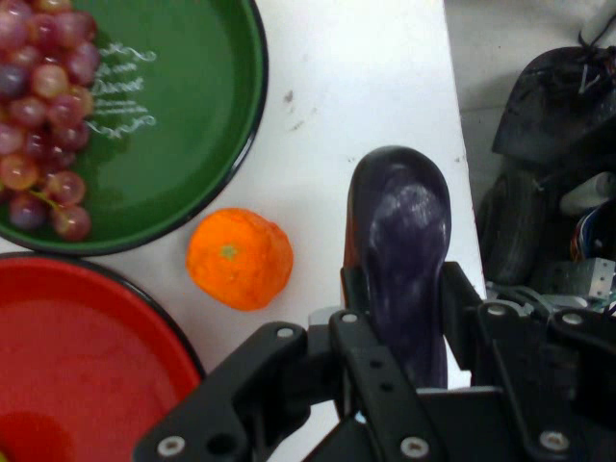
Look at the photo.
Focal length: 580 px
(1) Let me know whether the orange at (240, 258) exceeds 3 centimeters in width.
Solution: yep
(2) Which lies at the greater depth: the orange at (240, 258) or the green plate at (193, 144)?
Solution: green plate
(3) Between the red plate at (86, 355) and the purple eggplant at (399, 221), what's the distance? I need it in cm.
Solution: 25.4
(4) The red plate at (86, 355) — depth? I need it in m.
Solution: 0.365
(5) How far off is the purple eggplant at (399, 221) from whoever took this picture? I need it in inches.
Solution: 7.6
